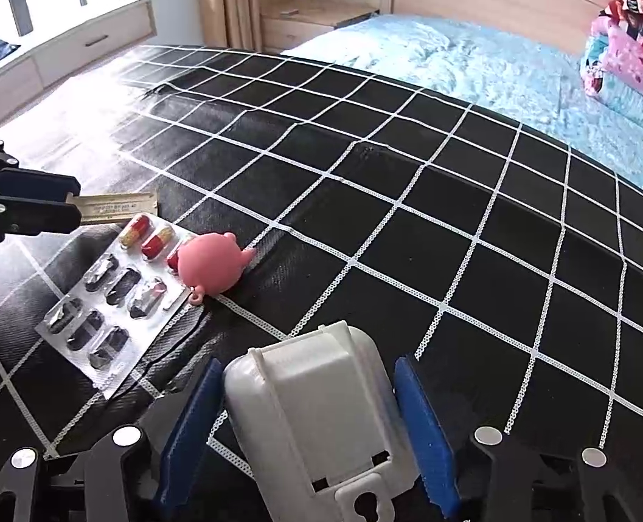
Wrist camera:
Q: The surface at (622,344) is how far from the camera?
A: 142 mm
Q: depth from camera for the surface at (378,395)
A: 106 mm
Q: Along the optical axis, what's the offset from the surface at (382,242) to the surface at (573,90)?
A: 800 mm
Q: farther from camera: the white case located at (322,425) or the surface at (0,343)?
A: the surface at (0,343)
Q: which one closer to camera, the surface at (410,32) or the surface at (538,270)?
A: the surface at (538,270)
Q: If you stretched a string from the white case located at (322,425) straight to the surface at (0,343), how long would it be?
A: 172 mm
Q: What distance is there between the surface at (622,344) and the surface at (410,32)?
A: 1488 mm
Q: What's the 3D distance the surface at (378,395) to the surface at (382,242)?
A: 95 mm
